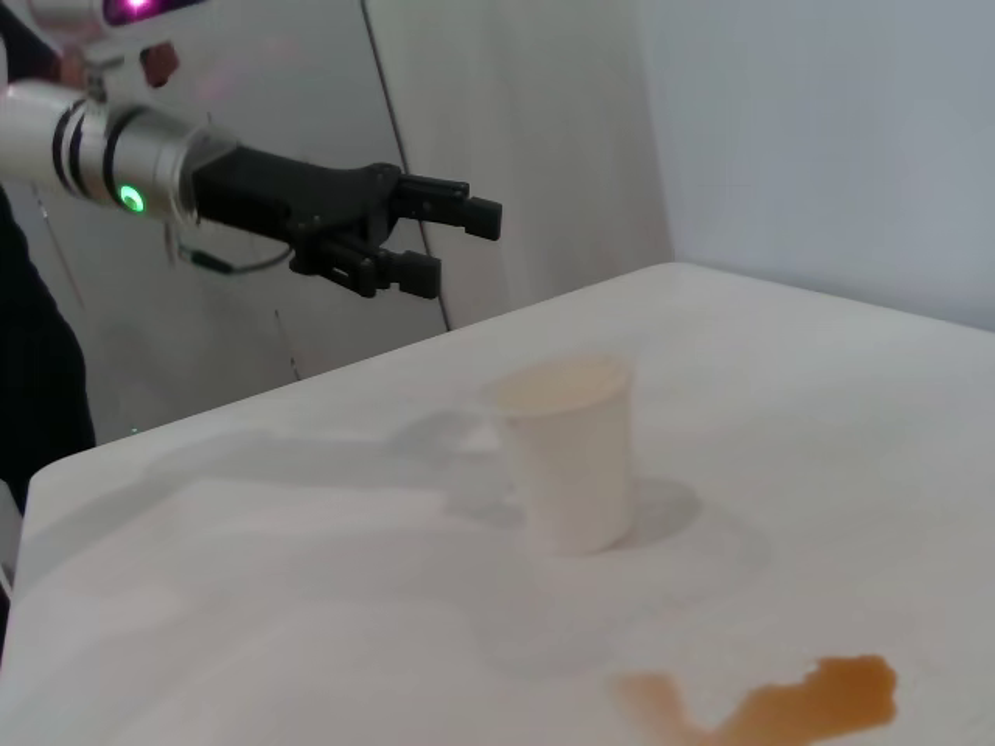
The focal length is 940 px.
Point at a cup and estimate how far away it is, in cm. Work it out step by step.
Pixel: (569, 456)
Endpoints: (559, 358), (564, 554)
Apparent span = √((564 - 559)² + (554 - 358)²) = 196 px
Real span ≈ 9.4 cm
Distance from the camera = focal length × real span / apparent span = 940 × 9.4 / 196 = 45.1 cm
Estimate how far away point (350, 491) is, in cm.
56.4
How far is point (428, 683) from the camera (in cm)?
38.0
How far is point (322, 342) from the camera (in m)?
1.798
